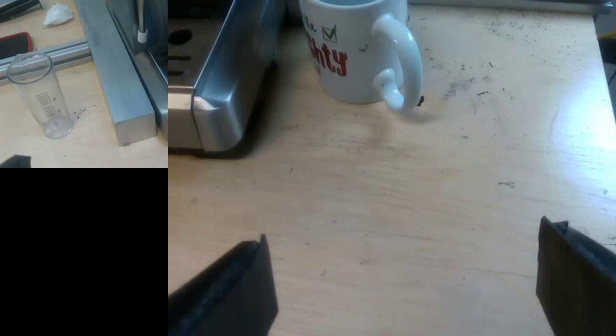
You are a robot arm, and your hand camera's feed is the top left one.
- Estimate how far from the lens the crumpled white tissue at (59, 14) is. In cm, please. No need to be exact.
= 58
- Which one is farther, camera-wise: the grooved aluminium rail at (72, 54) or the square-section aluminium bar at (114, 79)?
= grooved aluminium rail
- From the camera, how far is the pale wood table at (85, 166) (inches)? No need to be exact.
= 15
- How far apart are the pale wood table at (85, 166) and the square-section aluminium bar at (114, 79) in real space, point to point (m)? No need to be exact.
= 0.12
